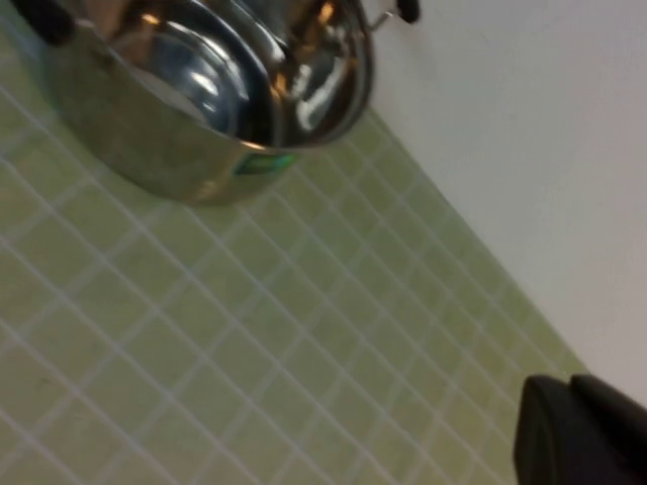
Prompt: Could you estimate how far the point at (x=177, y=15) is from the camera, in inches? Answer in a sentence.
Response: The distance from the camera to the point at (x=177, y=15) is 20.6 inches.

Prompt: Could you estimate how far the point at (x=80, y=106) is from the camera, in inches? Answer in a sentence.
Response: The distance from the camera to the point at (x=80, y=106) is 16.3 inches.

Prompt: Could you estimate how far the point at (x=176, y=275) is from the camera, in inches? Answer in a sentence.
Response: The distance from the camera to the point at (x=176, y=275) is 18.2 inches.

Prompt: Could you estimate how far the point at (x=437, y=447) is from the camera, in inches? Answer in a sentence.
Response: The distance from the camera to the point at (x=437, y=447) is 21.7 inches.

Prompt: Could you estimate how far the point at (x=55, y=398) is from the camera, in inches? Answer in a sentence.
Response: The distance from the camera to the point at (x=55, y=398) is 15.5 inches.

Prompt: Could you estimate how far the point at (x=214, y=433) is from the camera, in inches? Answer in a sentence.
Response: The distance from the camera to the point at (x=214, y=433) is 17.4 inches.

